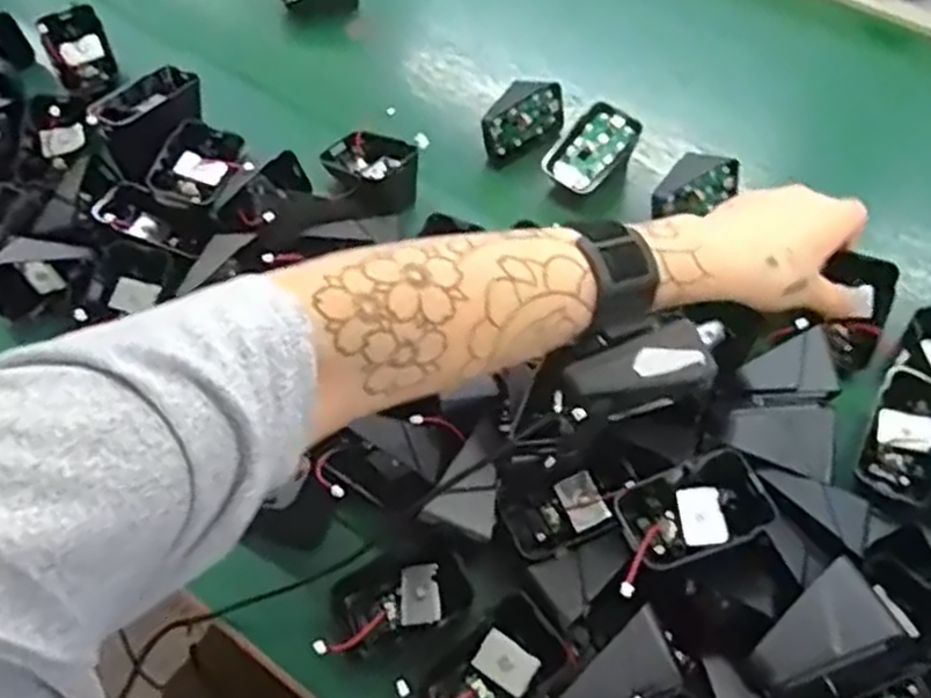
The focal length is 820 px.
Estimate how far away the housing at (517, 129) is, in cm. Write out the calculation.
Endpoints: (514, 80), (514, 159)
True size ≈ 5.8 cm
Size in the image = 159 − 80 = 79 px
Distance from the camera = focal length × true size ÷ size in the image = 820 × 5.8 ÷ 79 = 60.2 cm
